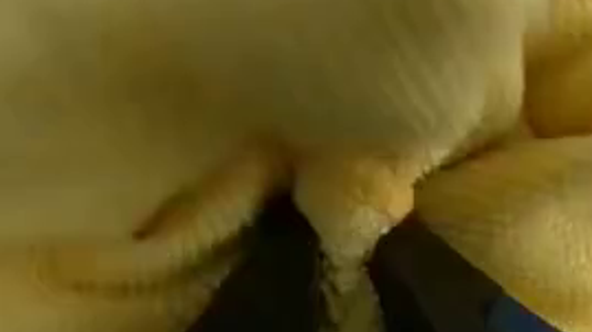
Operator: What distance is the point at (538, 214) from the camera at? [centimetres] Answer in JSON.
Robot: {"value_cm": 9.4}
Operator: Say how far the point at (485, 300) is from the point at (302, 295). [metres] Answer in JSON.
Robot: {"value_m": 0.019}
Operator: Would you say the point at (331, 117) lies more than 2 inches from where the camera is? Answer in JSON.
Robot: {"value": true}
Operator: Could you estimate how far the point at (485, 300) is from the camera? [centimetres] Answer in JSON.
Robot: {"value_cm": 7.5}
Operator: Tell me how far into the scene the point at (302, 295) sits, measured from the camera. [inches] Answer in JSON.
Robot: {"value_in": 2.9}
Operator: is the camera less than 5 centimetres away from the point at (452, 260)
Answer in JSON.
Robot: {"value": false}
